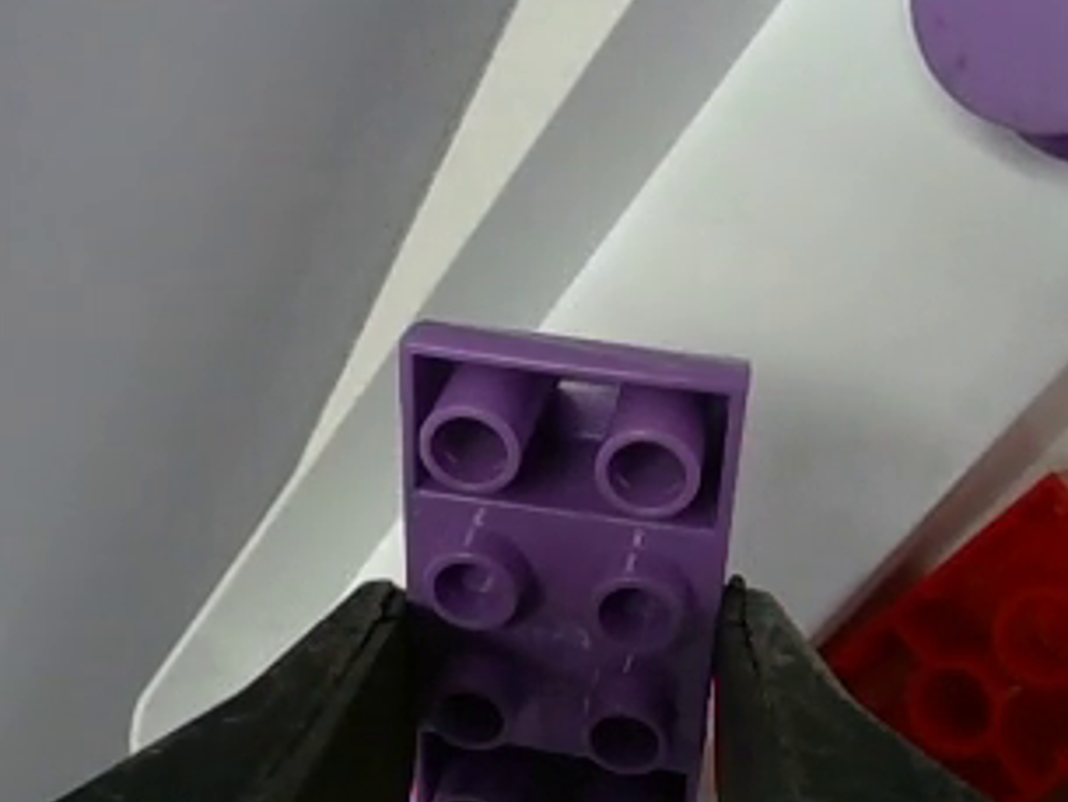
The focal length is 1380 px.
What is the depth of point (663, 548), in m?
0.129
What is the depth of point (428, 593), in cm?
13.2
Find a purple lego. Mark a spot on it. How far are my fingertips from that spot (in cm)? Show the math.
Where the fingertips would meet: pixel (568, 620), depth ~ 14.9 cm
Purple lego: pixel (569, 467), depth ~ 13.2 cm
Ahead = object depth - fingertip depth = 13.2 - 14.9 = -1.7 cm
Right of the fingertips ~ 0.1 cm
Down from the fingertips ~ -1.7 cm
Straight-line distance = sqrt(ahead**2 + right**2 + down**2) = sqrt((-1.7)**2 + 0.1**2 + (-1.7)**2) = 2.4 cm
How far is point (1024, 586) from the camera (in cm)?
18.0
